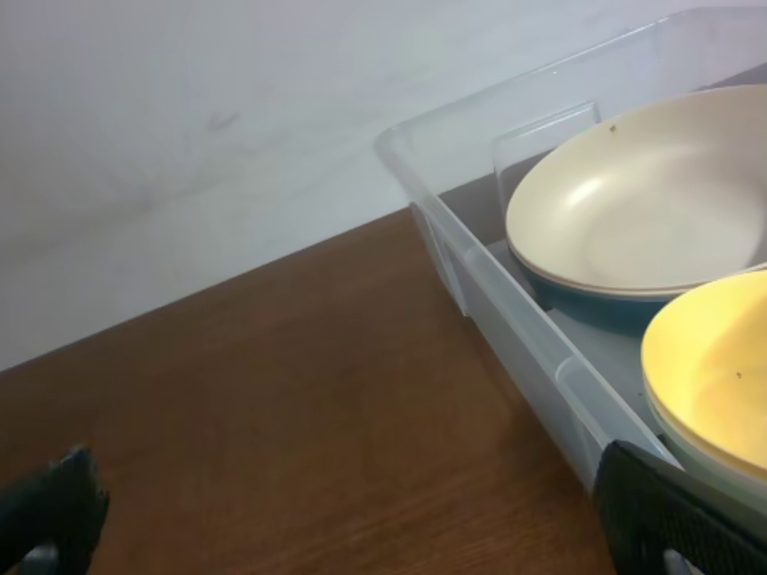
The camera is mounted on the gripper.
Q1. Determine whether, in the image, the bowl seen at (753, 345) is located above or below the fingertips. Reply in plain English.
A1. The bowl seen at (753, 345) appears above the fingertips in the image.

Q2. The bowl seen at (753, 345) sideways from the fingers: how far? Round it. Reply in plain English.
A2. Lining my fingers up with the bowl seen at (753, 345) takes a sideways move of 0.19 meters to the right.

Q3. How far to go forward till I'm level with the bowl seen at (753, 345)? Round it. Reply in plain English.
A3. Along the gripper's pointing direction, the bowl seen at (753, 345) lies ahead of the fingertips by 0.14 meters.

